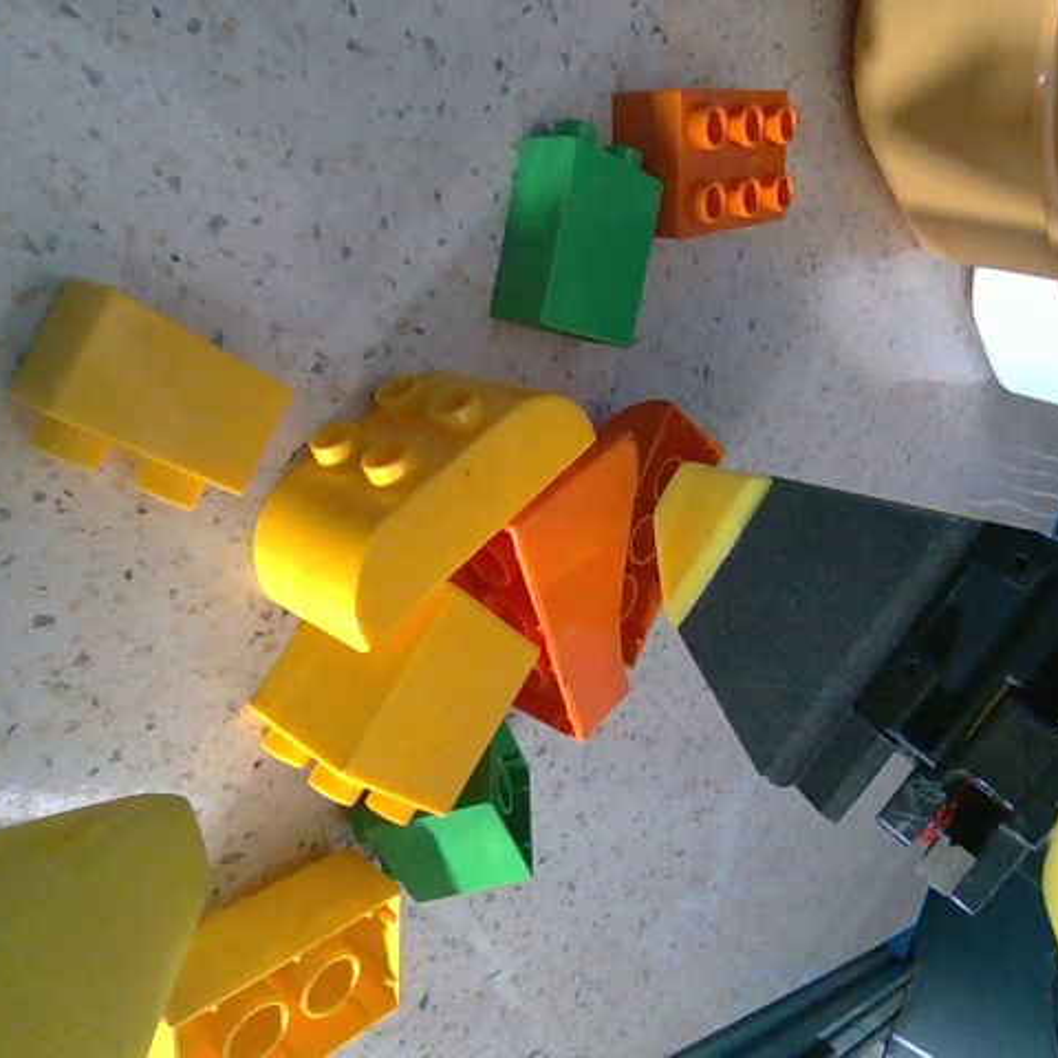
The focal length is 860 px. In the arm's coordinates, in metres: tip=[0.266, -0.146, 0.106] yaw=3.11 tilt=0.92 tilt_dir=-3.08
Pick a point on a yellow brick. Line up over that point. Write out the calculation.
Yellow brick: at (283, 970)
Spot straight below the gripper: (186, 593)
Error right in the picture ≈ -0.005 m (measured parallel to the ground, though from here the point appears right of the landing spot)
Error up in the picture ≈ -0.072 m
Picture right, in the arm's axes = (cos(yaw), sin(yaw)) = (cos(3.11), sin(3.11)) = (-1.000, 0.032)
Picture up, in the arm's axes = (-sin(yaw), cos(yaw)) = (-0.032, -1.000)
Move = error right × picture right + error up × picture up = -0.005 × (-1.000, 0.032) + (-0.072) × (-0.032, -1.000) = (0.007, 0.072) m
Target = tip + move = (0.266, -0.146) + (0.007, 0.072) = (0.273, -0.074) m
Length of the move = √(0.007² + 0.072²) = 0.072 m
Lined up already (within 0.02 m)? 0.072 ≥ 0.02, so no
